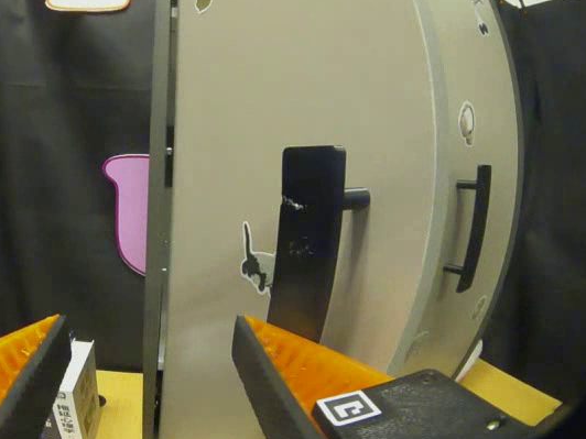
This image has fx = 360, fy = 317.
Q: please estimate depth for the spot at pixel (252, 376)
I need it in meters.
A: 0.122 m
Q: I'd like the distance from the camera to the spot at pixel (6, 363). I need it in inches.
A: 3.1 in
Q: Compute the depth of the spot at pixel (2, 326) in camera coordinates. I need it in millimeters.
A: 546 mm
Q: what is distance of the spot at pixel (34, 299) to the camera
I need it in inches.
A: 23.2 in
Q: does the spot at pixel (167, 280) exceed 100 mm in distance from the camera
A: yes
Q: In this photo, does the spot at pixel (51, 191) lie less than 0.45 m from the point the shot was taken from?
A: no
